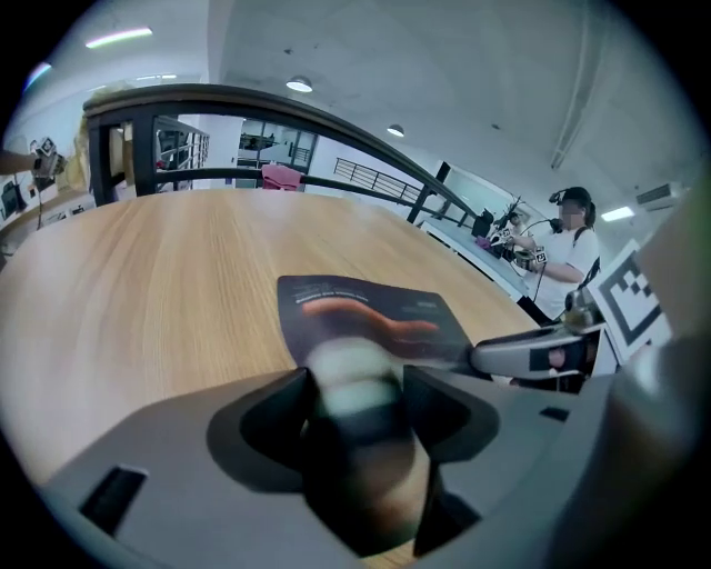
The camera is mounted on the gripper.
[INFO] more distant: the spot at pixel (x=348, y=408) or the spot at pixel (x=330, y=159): The spot at pixel (x=330, y=159).
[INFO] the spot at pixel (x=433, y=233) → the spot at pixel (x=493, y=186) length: 451 cm.
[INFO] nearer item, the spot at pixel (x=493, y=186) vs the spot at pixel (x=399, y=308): The spot at pixel (x=399, y=308).
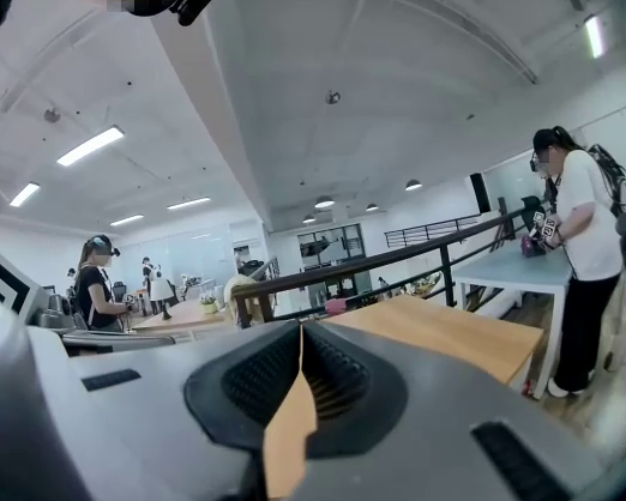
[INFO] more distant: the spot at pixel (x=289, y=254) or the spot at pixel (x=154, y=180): The spot at pixel (x=289, y=254).
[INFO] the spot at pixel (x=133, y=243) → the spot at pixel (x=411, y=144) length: 874 cm.
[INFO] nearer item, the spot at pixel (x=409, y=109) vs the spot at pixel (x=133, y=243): The spot at pixel (x=409, y=109).
